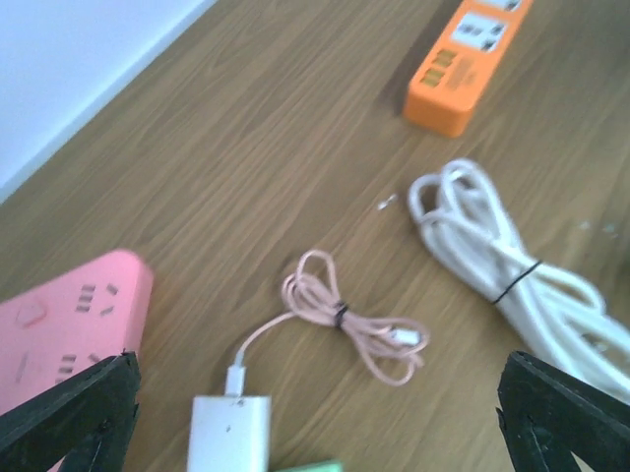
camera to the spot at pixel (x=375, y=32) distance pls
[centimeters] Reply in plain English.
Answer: Somewhere near 34.9cm.
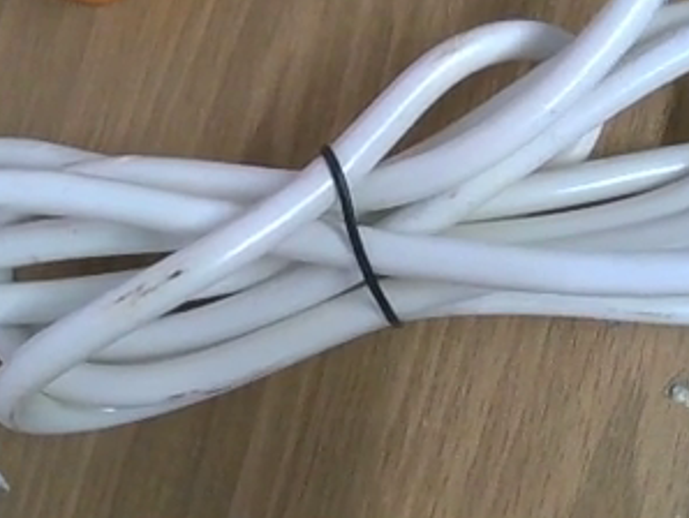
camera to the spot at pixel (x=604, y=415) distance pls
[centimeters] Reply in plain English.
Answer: Somewhere near 16.6cm.
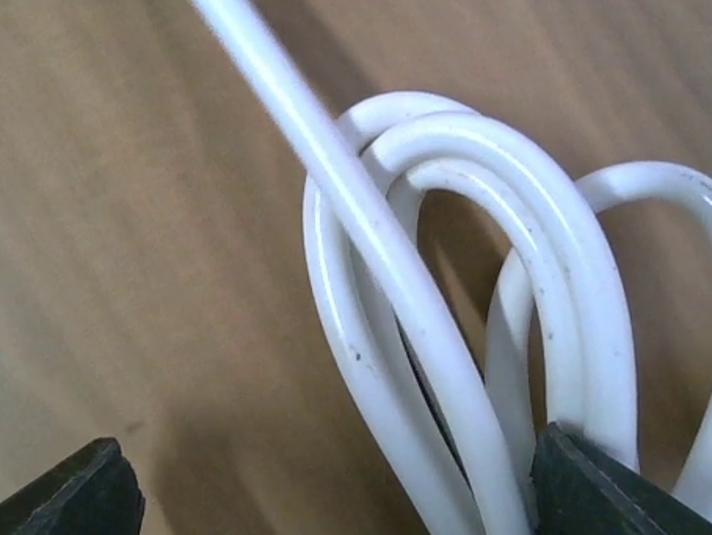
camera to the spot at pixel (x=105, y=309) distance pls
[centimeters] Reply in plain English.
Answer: Somewhere near 10.3cm.
